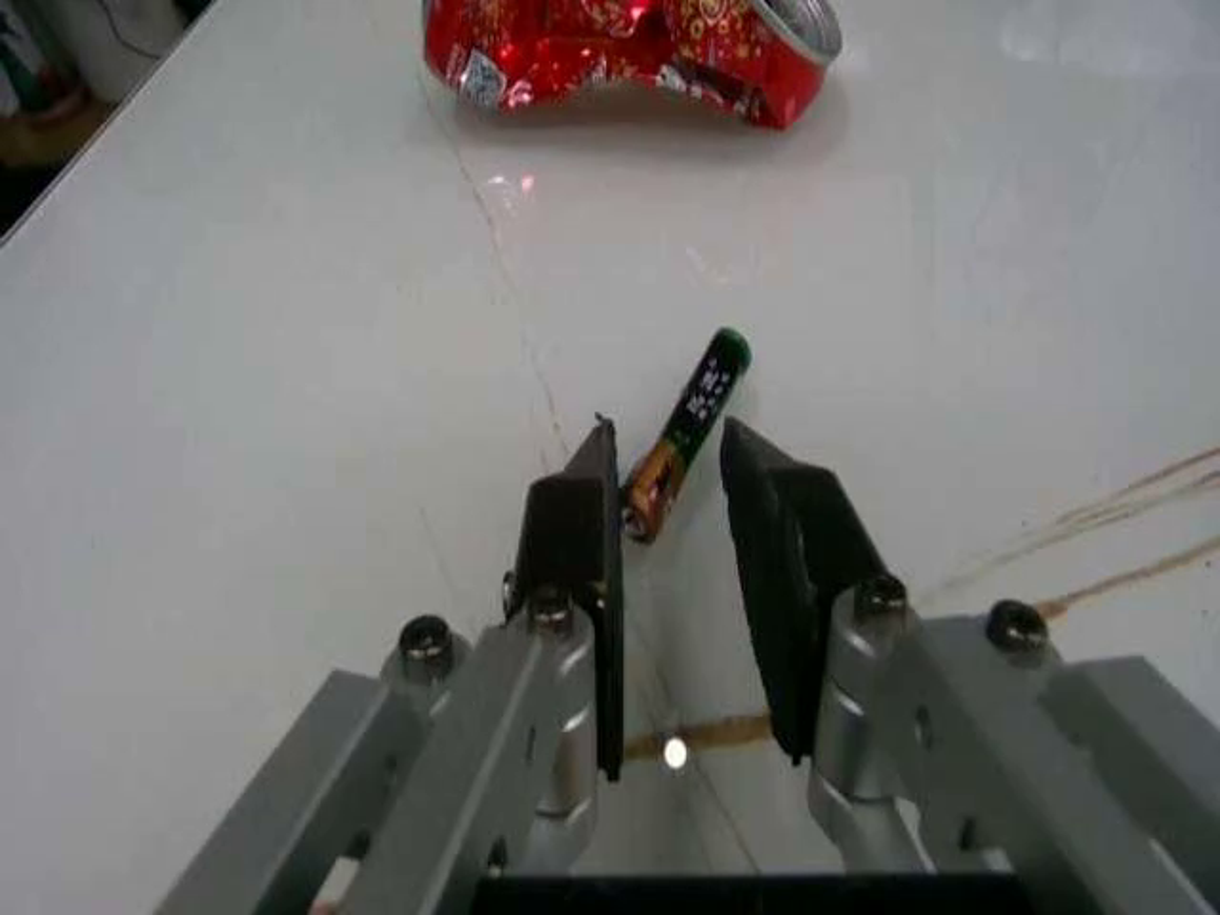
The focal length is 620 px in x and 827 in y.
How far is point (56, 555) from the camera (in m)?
0.135
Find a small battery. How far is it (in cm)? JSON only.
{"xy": [683, 433], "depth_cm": 12.7}
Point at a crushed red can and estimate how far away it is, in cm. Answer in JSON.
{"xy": [630, 54], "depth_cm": 18.3}
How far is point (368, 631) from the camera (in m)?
0.118
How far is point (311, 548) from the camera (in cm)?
12.9
